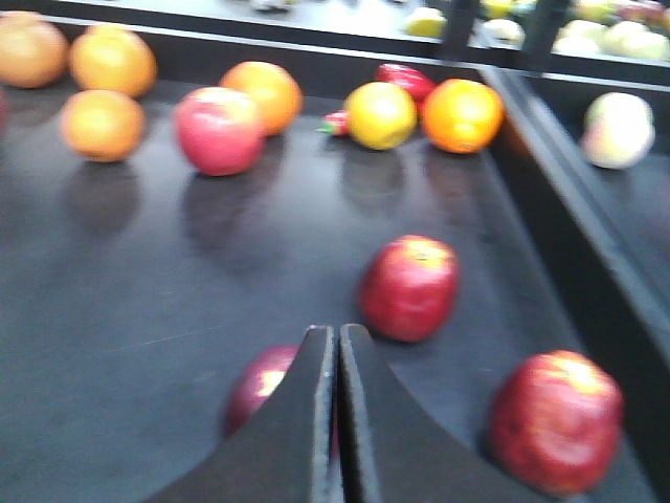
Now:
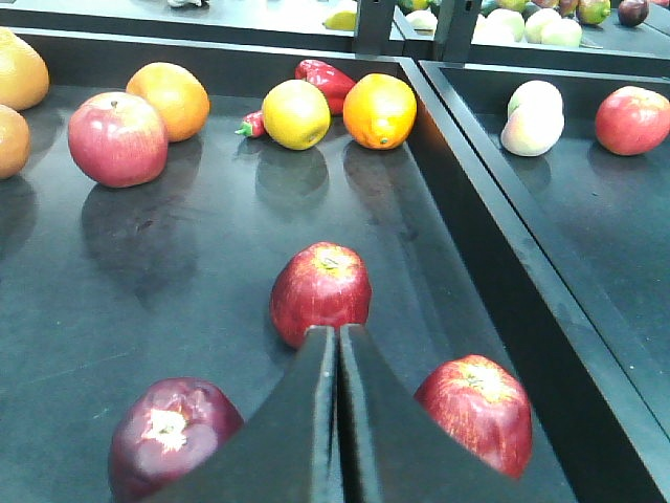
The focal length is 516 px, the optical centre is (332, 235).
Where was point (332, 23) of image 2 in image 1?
[412, 30]
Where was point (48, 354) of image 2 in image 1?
[157, 320]
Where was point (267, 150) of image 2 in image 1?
[349, 149]
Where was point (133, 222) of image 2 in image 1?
[228, 208]
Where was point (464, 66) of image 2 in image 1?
[545, 76]
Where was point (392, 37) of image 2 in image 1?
[472, 44]
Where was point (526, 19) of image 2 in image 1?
[607, 31]
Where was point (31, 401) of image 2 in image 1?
[143, 360]
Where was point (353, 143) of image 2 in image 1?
[432, 146]
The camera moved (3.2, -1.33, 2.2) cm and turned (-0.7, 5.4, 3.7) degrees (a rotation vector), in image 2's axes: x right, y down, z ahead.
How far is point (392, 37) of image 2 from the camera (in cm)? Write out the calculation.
Same point in image 1: (472, 44)
Lens distortion: small
Without the rotation = (472, 44) rotated by (0.7, -5.4, -3.7) degrees = (409, 34)
Disparity in x = 409 - 392 = 17 px
Pixels from centre = 409 - 332 = 77 px
Depth = (focal length · move right - pixels from centre · move ahead) / disparity = (516 · 3.2 - 77 · 2.2) / 17 = (1651.2 - 169.4) / 17 = 1481.8 / 17 = 87.2 cm
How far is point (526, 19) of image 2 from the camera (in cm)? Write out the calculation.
Same point in image 1: (607, 31)
Lens distortion: small
Without the rotation = (607, 31) rotated by (0.7, -5.4, -3.7) degrees = (535, 17)
Disparity in x = 535 - 526 = 9 px, too small to triangulate
Depth ≈ 127.2 cm
